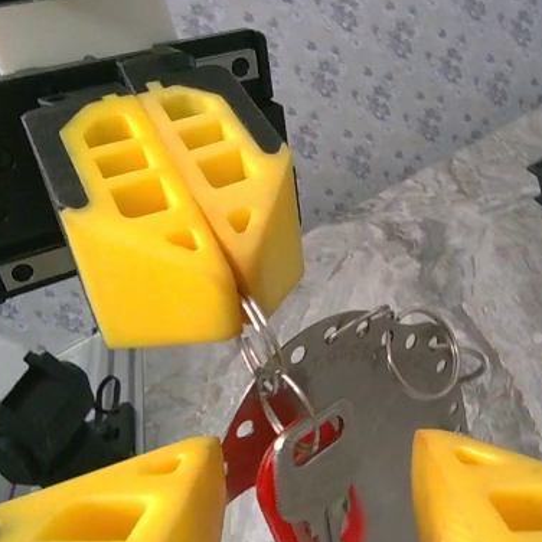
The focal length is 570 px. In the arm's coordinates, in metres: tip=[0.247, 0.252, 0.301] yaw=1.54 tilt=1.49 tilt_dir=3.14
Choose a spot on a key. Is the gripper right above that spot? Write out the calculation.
Key: at (319, 485)
Spot straight below the gripper: below the image
Gap right in the image: about -0.016 m
Gap up in the image: about 0.028 m
Image right, in the arm's axes = (cos(yaw), sin(yaw)) = (cos(1.54), sin(1.54)) = (0.031, 1.000)
Image up, in the arm's axes = (-sin(yaw), cos(yaw)) = (-1.000, 0.031)
Move = gap right * image right + gap up * image up = -0.016 * (0.031, 1.000) + 0.028 * (-1.000, 0.031) = (-0.028, -0.015) m
Target = tip + move = (0.247, 0.252) + (-0.028, -0.015) = (0.219, 0.237) m
Distance to move = sqrt((-0.028)^2 + (-0.015)^2) = 0.032 m
Lined up (within 0.02 m)? 0.032 >= 0.02, so no
